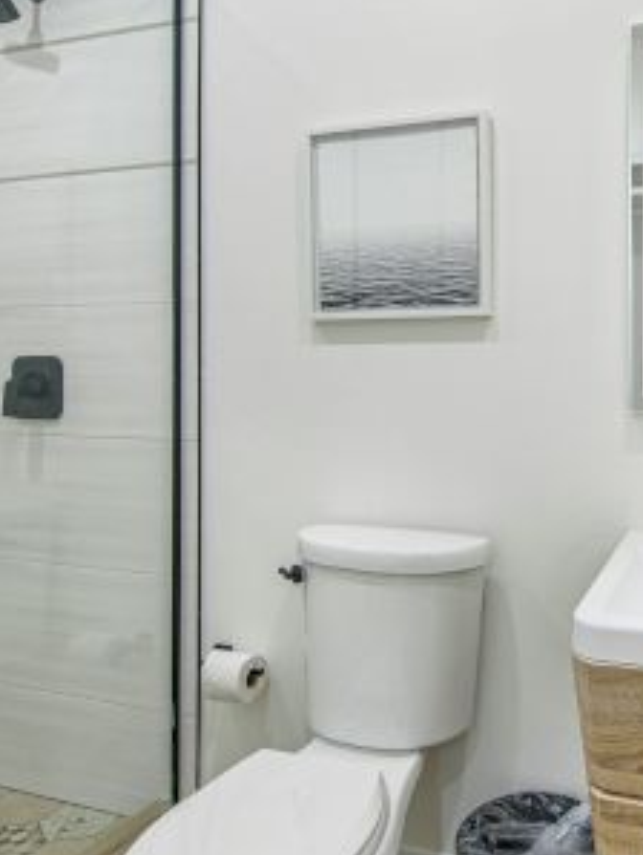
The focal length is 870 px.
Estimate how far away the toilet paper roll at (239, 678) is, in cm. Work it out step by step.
Endpoints: (200, 673), (269, 673)
True span ≈ 14.8 cm
Span in the image = 269 − 200 = 69 px
Depth = focal length × true span / span in the image = 870 × 14.8 / 69 = 186.6 cm
